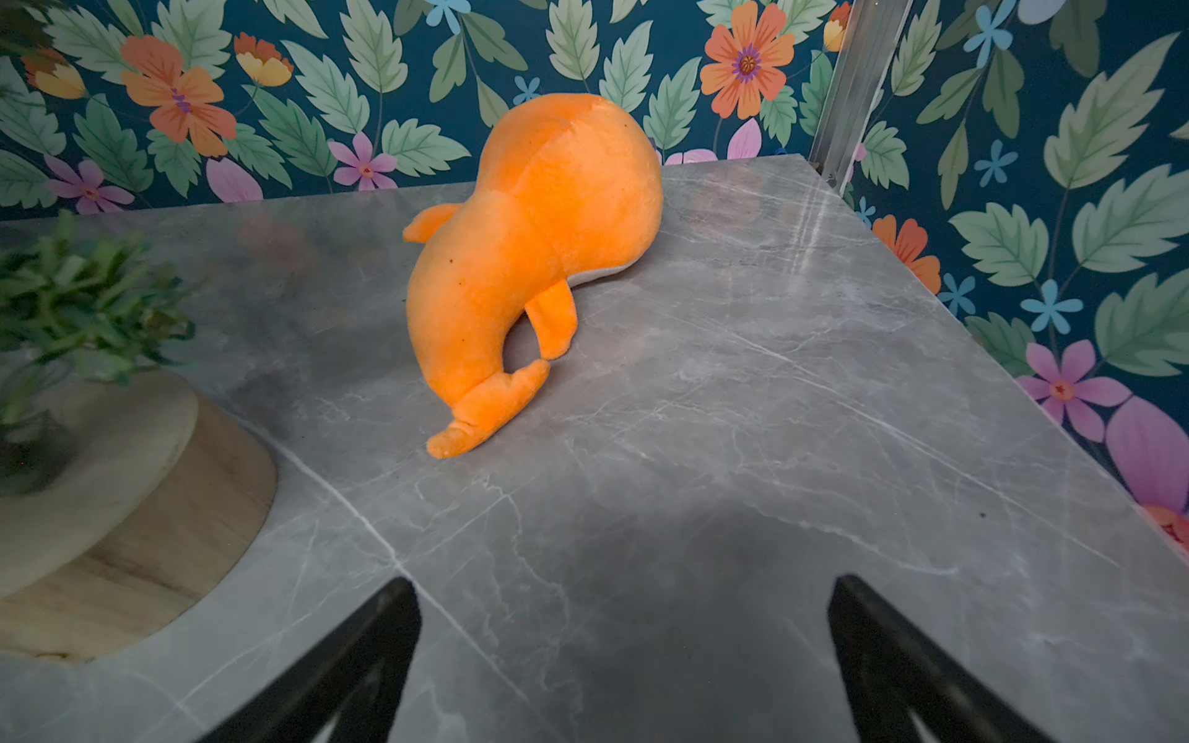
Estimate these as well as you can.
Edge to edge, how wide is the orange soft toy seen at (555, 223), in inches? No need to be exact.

5 inches.

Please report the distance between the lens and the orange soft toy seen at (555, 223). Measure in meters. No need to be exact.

0.23 meters.

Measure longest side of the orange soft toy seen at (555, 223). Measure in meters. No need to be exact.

0.18 meters.

